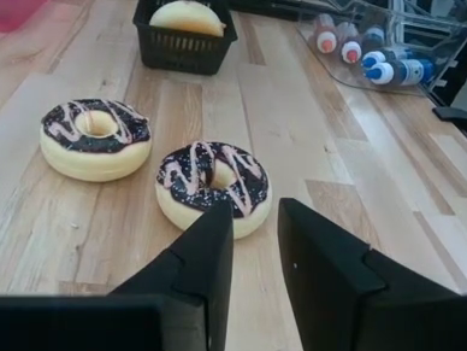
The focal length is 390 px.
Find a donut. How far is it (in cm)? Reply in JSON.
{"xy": [94, 132], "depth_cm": 30.0}
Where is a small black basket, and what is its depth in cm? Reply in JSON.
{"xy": [179, 51], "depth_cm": 43.2}
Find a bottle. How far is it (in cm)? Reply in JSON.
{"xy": [398, 74], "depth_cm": 52.0}
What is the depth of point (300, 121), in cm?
41.9
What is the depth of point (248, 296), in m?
0.235
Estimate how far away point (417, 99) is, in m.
0.529
